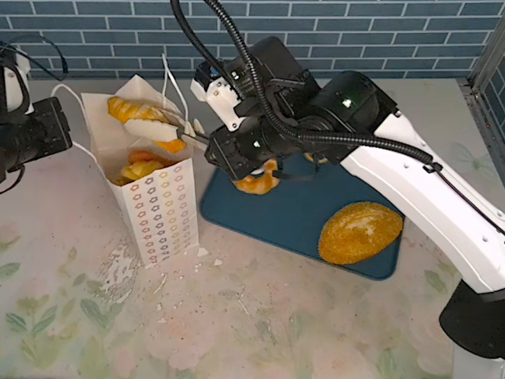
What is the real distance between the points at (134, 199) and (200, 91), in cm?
21.5
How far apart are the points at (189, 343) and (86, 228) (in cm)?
30.0
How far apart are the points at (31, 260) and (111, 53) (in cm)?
52.1
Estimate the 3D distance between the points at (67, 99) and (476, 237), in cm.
56.1
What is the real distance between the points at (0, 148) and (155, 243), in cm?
42.3
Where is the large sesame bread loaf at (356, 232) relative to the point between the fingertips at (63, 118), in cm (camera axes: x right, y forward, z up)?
46.8, 19.9, -20.1
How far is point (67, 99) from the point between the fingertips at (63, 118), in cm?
4.7
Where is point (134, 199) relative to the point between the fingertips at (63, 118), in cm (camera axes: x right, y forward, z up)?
9.3, 4.1, -12.0
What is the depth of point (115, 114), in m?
0.811
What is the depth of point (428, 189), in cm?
47.1
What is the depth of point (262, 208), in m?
1.014
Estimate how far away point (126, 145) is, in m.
0.968
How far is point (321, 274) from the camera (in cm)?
93.2
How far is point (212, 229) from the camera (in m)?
0.993
